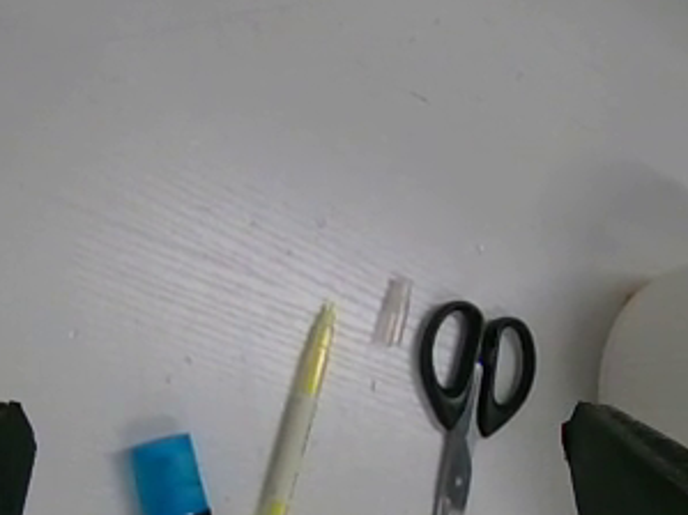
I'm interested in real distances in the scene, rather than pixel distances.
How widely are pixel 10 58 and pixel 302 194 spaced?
0.449 feet

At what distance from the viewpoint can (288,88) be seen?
426 millimetres

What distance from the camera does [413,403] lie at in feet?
1.40

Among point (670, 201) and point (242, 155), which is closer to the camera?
point (242, 155)

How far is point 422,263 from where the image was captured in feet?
1.45

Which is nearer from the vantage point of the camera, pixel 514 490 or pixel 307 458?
pixel 307 458

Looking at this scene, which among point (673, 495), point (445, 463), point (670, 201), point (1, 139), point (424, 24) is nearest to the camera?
point (673, 495)

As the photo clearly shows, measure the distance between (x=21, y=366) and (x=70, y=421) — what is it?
29 millimetres

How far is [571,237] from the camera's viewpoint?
48.8 centimetres

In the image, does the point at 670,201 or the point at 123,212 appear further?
the point at 670,201

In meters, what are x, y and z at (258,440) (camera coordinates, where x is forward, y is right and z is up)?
(0.389, -0.037, -0.080)

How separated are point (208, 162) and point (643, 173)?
0.849 ft

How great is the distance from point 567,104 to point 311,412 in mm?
230

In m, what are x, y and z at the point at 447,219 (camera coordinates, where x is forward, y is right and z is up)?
(0.453, 0.052, 0.018)

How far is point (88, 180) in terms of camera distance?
37.6 cm

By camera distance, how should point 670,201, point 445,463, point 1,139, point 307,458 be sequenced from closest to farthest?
point 1,139 < point 307,458 < point 445,463 < point 670,201

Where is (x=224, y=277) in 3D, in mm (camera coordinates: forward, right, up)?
(395, -52, -9)

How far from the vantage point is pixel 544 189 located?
0.48 meters

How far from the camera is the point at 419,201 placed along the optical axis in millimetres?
448

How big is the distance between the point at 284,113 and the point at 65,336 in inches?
5.66

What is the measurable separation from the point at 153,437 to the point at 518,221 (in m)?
0.22

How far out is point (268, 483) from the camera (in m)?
0.39

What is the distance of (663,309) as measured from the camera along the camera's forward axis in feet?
1.43
